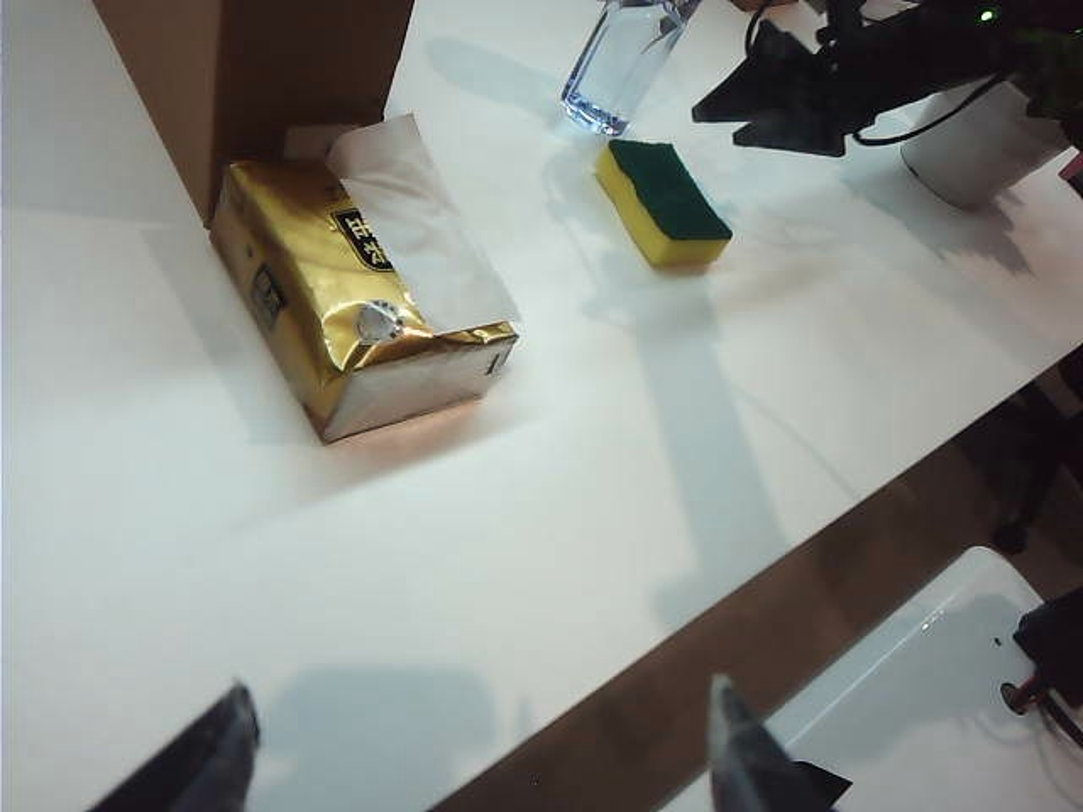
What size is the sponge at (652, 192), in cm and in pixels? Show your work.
True size ≈ 11.6 cm
Endpoints: (616, 139), (701, 263)
Apparent size = √((701 - 616)² + (263 - 139)²) = 150 px
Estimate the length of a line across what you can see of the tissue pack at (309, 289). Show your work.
True size ≈ 15.0 cm
Endpoints: (217, 210), (444, 406)
Apparent size = √((444 - 217)² + (406 - 210)²) = 300 px
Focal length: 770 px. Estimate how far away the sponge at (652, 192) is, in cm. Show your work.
Distance from the camera = focal length · true size / apparent size = 770 · 11.6 / 150 = 59.5 cm
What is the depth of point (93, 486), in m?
0.319
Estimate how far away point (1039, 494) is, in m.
1.959
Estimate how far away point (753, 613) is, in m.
0.453
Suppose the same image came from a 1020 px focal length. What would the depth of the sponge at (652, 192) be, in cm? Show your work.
Distance from the camera = focal length · true size / apparent size = 1020 · 11.6 / 150 = 78.9 cm
